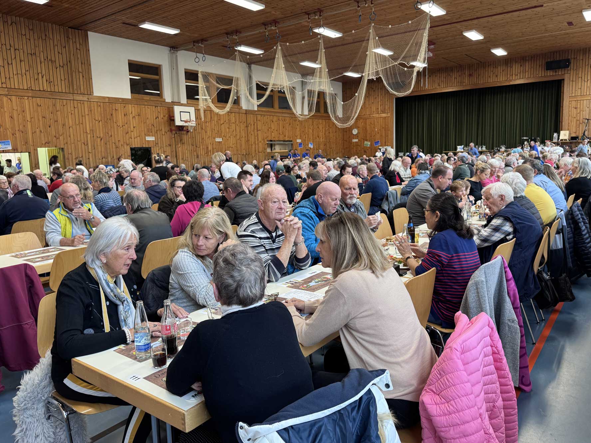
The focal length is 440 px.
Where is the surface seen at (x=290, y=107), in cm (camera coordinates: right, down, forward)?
(-24, -511, 1977)

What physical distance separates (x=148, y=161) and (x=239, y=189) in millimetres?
9997

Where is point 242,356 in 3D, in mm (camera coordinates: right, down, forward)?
(-179, 455, 1488)

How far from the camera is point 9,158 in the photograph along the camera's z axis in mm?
11369

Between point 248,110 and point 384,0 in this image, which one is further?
point 248,110

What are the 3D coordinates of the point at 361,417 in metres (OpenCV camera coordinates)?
(0.21, 0.61, 1.37)

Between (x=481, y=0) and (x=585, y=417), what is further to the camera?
(x=481, y=0)

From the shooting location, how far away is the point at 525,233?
3630 millimetres

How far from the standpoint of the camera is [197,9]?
10727 mm

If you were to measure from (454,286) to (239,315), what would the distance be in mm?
1820

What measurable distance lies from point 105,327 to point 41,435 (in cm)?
59

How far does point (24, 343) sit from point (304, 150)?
17.8 metres

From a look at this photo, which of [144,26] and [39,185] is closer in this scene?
[39,185]

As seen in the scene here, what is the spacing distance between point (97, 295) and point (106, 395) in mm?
473

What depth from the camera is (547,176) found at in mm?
6382

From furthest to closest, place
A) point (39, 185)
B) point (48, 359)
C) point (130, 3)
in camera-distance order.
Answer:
point (130, 3) > point (39, 185) > point (48, 359)

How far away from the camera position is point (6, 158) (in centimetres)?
1135

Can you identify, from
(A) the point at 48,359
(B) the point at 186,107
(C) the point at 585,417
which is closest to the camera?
(A) the point at 48,359

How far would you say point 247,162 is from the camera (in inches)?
697

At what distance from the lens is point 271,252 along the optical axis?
3425 millimetres

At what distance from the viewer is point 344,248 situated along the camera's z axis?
213cm

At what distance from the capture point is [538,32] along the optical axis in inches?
546

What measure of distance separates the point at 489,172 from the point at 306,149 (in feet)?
44.8
